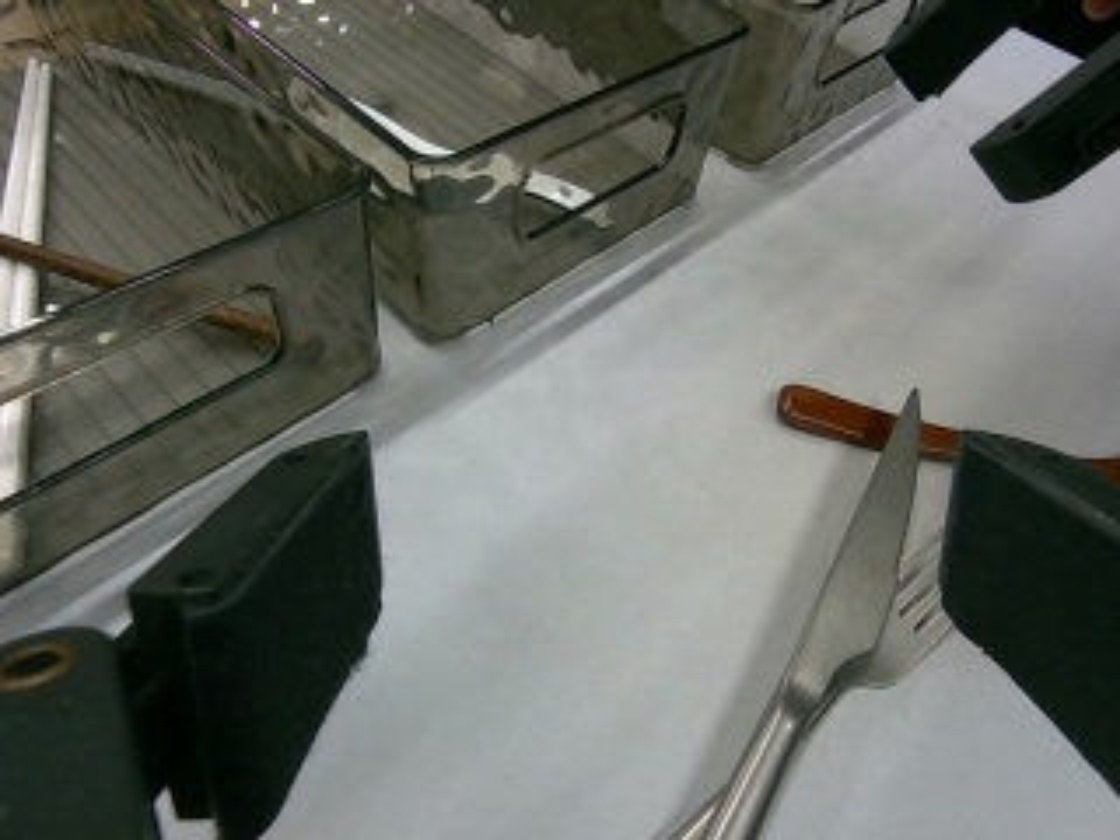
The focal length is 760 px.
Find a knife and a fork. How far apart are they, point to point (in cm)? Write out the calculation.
Knife: pixel (852, 607), depth: about 21.5 cm
Fork: pixel (918, 624), depth: about 22.9 cm
Gap across the image: about 2.6 cm
Depth gap = 22.9 - 21.5 = 1.4 cm
Total distance = sqrt(gap across the image^2 + depth gap^2) = sqrt(2.6^2 + 1.4^2) = 3.0 cm
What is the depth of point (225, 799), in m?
0.068
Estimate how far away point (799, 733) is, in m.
0.195
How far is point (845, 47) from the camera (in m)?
0.351
